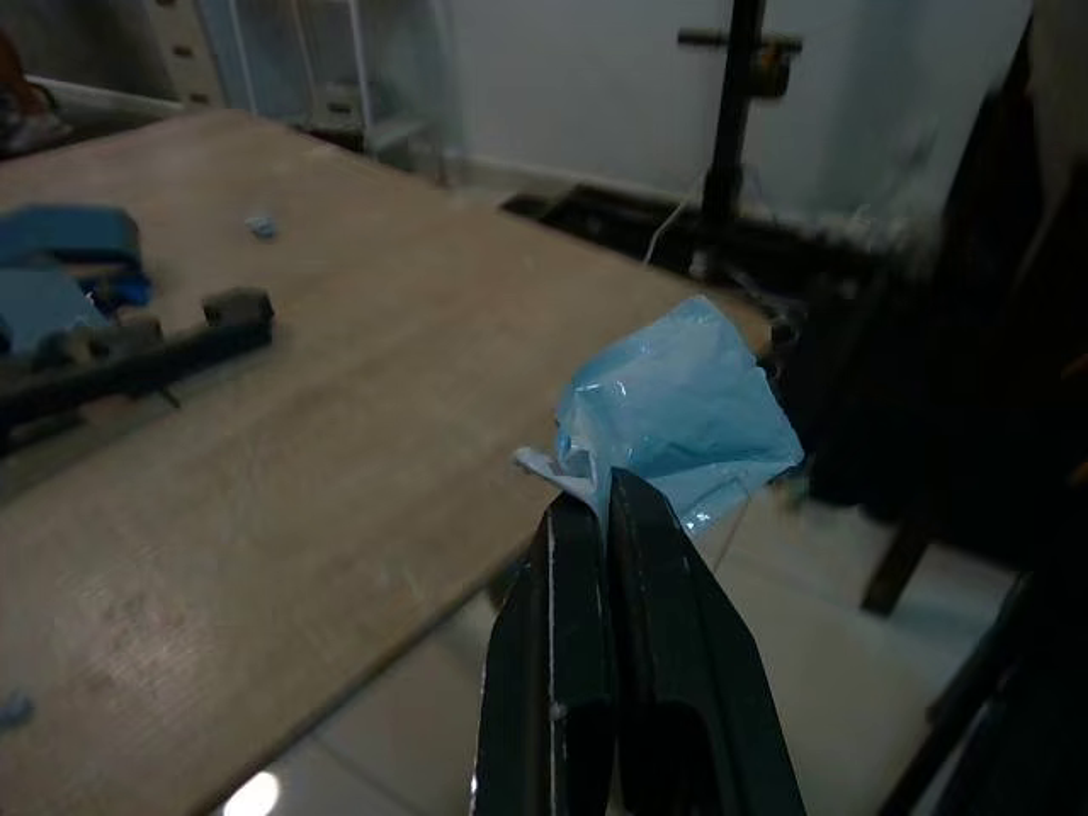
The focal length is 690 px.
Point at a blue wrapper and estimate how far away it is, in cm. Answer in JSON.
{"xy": [680, 417], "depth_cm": 12.2}
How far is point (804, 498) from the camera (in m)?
1.218
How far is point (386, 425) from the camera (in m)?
0.300
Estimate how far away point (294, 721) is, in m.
0.200
